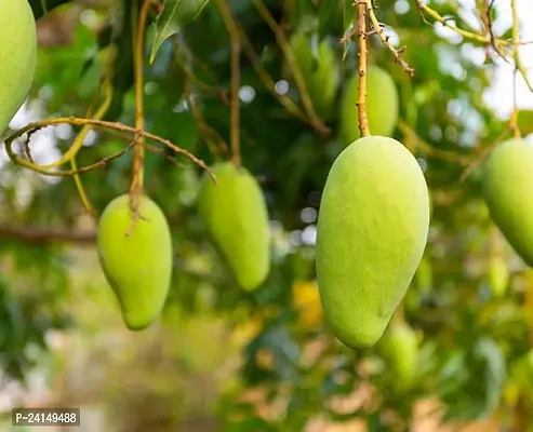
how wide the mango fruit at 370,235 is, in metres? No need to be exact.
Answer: 0.07 m.
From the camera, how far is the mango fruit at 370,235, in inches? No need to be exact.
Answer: 30 in.
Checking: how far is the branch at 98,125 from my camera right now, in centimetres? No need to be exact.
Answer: 86 cm.
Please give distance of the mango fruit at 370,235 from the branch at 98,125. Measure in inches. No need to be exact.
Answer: 9 in.
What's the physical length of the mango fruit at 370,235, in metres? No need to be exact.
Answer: 0.13 m.
